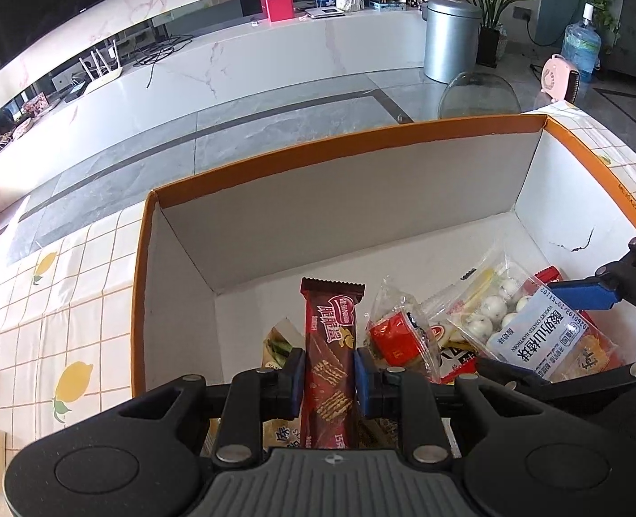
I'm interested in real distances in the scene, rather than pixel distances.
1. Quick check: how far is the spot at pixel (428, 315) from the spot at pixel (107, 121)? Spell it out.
one hundred fifty-nine centimetres
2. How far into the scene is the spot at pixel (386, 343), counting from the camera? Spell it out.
eighteen centimetres
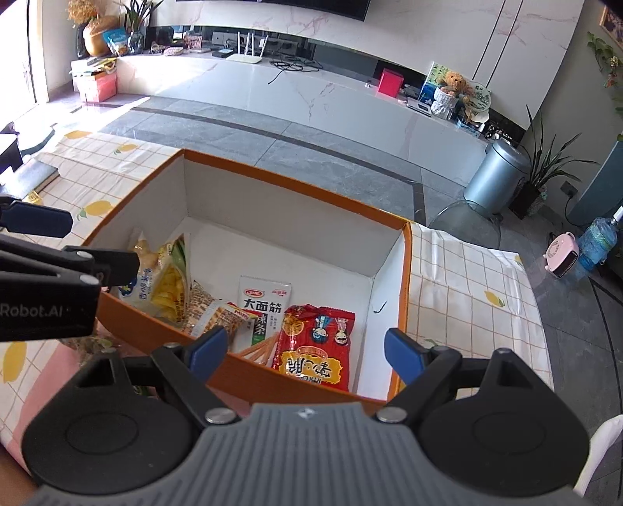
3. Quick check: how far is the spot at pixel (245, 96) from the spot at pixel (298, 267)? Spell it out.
one hundred fifty-two centimetres
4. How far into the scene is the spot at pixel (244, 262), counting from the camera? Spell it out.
thirty-seven centimetres
